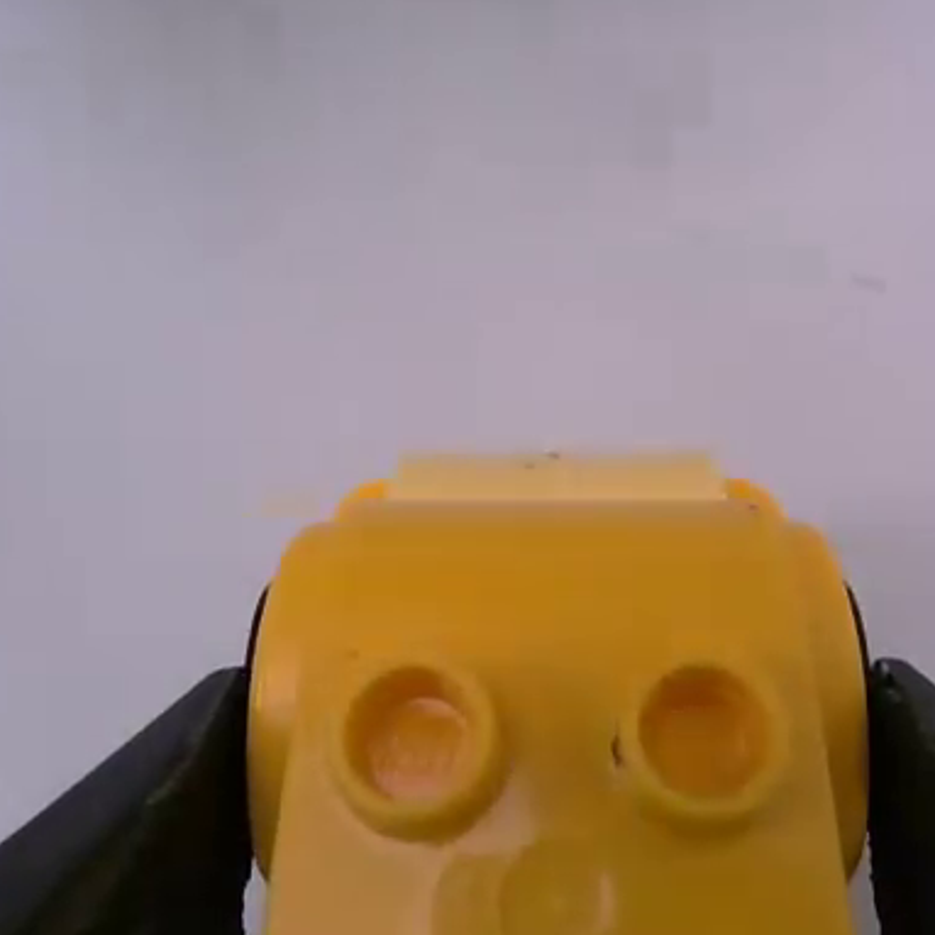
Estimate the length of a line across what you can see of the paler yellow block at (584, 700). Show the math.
True size ≈ 4.6 cm
Edges: (252, 700), (862, 700)
Size in pixels = 862 − 252 = 610 px
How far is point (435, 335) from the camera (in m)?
0.161
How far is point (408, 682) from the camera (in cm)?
6.2
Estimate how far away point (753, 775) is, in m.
0.061
